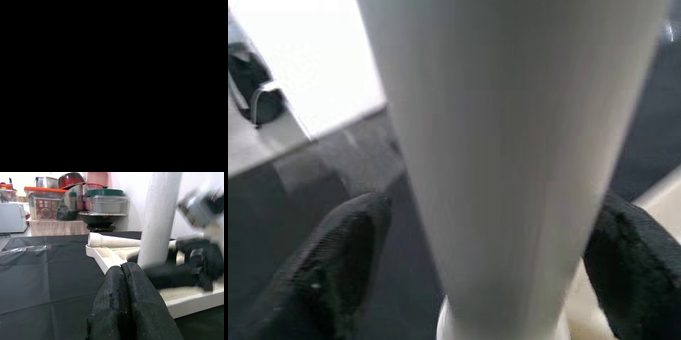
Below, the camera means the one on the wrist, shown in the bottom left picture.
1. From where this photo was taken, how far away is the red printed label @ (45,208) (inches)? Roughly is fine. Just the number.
44
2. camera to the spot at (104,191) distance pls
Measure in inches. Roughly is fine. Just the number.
39
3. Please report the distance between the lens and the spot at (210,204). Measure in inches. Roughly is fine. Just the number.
6
